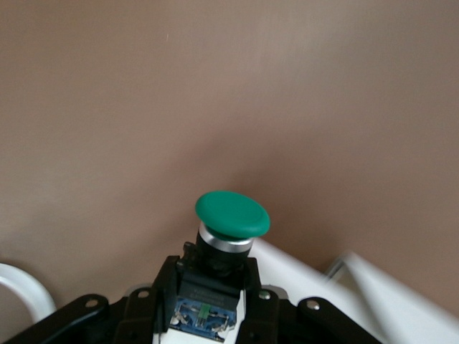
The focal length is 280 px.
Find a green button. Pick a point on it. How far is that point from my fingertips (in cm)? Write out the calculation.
Where the fingertips would meet: pixel (213, 274), depth ≈ 16.4 cm
Green button: pixel (228, 213), depth ≈ 14.3 cm
Ahead = object depth - fingertip depth = 14.3 - 16.4 = -2.1 cm
Right of the fingertips ≈ 0.9 cm
Down from the fingertips ≈ -3.9 cm
Straight-line distance = √(ahead² + right² + down²) = √((-2.1)² + 0.9² + (-3.9)²) = 4.5 cm
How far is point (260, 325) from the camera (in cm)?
9.3
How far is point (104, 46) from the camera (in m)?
0.319
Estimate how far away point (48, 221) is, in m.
0.384
